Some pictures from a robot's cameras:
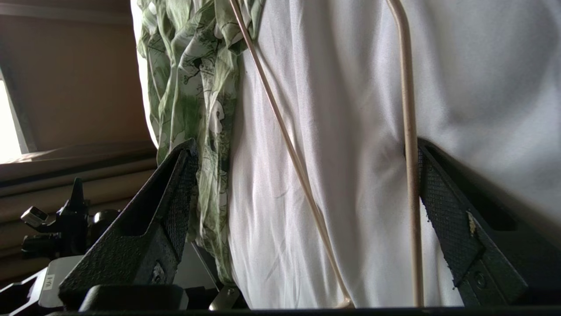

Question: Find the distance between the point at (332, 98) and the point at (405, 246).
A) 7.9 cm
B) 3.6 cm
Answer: A

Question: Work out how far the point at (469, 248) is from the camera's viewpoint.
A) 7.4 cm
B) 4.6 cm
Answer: A

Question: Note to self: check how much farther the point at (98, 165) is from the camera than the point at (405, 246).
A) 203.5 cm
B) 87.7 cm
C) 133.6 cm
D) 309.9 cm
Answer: C

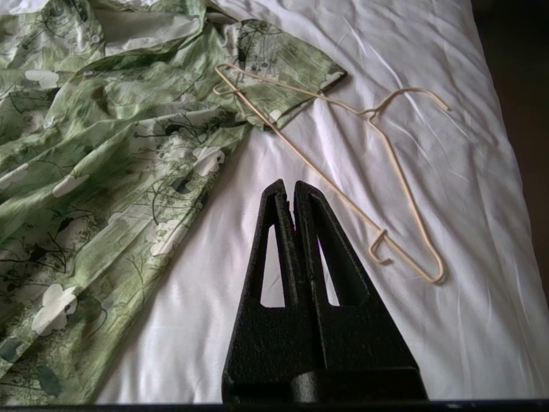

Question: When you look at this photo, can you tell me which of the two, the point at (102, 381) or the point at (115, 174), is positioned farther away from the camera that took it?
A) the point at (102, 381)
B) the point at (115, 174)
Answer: B

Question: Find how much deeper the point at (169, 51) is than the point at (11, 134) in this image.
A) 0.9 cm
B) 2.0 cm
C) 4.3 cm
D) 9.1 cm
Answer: D

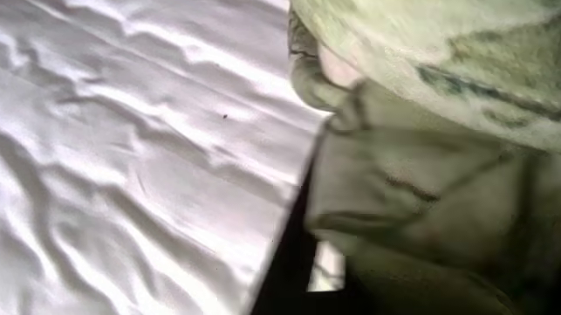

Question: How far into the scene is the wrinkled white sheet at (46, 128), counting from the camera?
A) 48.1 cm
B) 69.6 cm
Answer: A

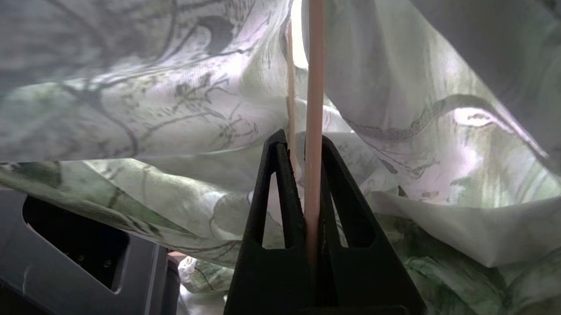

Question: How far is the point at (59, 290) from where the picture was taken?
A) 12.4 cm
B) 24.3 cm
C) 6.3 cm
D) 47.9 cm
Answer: B

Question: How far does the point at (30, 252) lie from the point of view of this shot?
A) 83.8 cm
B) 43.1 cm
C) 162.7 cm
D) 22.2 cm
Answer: D

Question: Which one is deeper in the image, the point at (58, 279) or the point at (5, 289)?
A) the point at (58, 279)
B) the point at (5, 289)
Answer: A

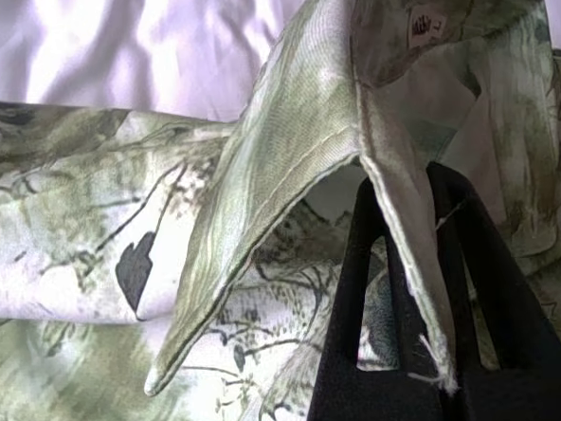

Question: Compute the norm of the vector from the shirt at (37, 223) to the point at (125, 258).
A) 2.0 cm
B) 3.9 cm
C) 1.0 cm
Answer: B

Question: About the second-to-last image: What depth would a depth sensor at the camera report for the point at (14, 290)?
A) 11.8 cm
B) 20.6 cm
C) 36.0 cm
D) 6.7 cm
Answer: B

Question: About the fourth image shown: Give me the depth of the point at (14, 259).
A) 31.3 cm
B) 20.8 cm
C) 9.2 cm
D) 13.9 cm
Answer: B

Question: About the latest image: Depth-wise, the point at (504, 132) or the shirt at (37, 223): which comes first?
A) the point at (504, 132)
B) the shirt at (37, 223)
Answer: B

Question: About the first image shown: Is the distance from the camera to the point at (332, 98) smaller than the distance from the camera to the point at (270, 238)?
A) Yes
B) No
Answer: A

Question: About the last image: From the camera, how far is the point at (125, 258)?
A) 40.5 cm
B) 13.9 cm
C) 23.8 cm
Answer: C

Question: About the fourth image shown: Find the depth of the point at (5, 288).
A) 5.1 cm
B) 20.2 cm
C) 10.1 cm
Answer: B

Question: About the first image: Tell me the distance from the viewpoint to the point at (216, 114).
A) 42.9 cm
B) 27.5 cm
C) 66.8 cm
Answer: B

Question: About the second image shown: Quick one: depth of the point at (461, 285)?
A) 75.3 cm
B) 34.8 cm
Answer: B

